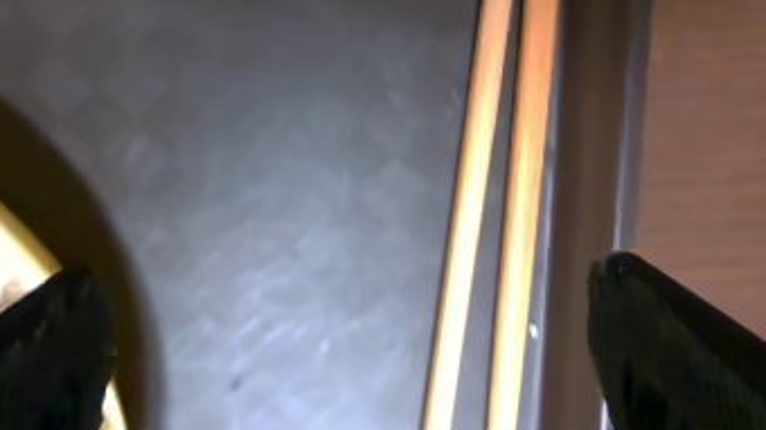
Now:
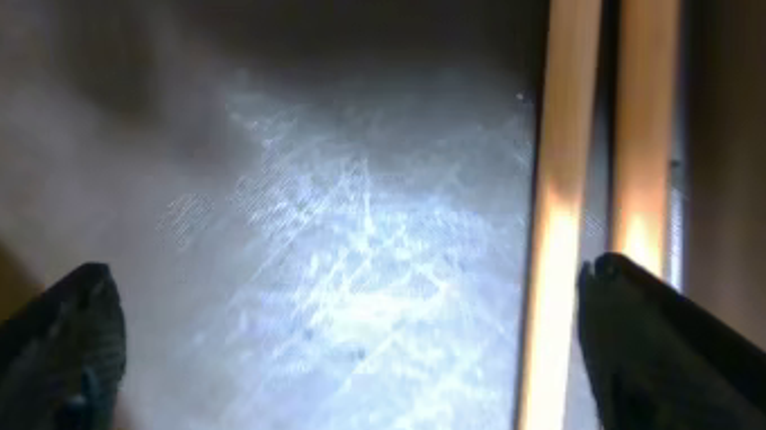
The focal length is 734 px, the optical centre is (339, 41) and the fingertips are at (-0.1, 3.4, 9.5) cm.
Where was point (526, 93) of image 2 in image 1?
[457, 90]
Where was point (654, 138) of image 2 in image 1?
[538, 132]
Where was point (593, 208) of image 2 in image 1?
[495, 178]
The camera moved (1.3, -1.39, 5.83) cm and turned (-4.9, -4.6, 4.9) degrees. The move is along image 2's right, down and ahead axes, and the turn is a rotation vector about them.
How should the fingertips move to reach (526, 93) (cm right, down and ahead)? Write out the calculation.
Match in image 1: (457, 90)
Lens distortion: small
Without the rotation = (457, 90) rotated by (4.9, 4.6, -4.9) degrees = (519, 15)
Disparity in y = 15 - 93 = -78 px
Pixels from centre = 15 - 41 = -26 px
Depth = (focal length * move down - pixels from centre * move ahead) / disparity = (734 * (-1.39) - (-26) * 5.83) / (-78) = (-1020.26 - (-151.58)) / (-78) = -868.68 / (-78) = 11.1 cm
Right of the camera = (x - centre x) * depth / focal length = (526 - 339) * 11.1 / 734 = 2.8 cm
Down from the camera = (y - centre y) * depth / focal length = (93 - 41) * 11.1 / 734 = 0.8 cm
From the fingertips = (right, down, depth) - fingertips = (2.8, 0.8, 11.1) - (-0.1, 3.4, 9.5) = (2.9, -2.6, 1.6) cm
If I closed now, would that point be between the fingertips? no
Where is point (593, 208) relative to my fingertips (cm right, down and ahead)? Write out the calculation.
Match in image 1: (495, 178)
Lens distortion: small
Without the rotation = (495, 178) rotated by (4.9, 4.6, -4.9) degrees = (564, 100)
Disparity in y = 100 - 208 = -108 px
Pixels from centre = 100 - 41 = 59 px
Depth = (focal length * move down - pixels from centre * move ahead) / disparity = (734 * (-1.39) - 59 * 5.83) / (-108) = (-1020.26 - 343.97) / (-108) = -1364.23 / (-108) = 12.6 cm
Right of the camera = (x - centre x) * depth / focal length = (593 - 339) * 12.6 / 734 = 4.4 cm
Down from the camera = (y - centre y) * depth / focal length = (208 - 41) * 12.6 / 734 = 2.9 cm
From the fingertips = (right, down, depth) - fingertips = (4.4, 2.9, 12.6) - (-0.1, 3.4, 9.5) = (4.5, -0.5, 3.1) cm
If I closed now, would that point be between the fingertips? no
